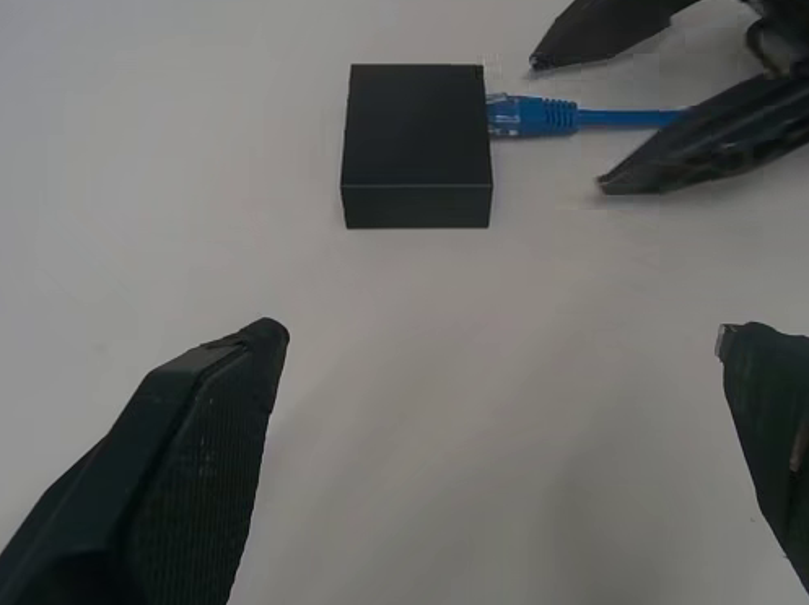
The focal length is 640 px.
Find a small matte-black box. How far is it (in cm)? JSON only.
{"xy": [415, 150], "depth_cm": 19.2}
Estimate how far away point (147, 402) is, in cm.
7.0
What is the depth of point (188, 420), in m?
0.068
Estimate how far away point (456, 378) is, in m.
0.171
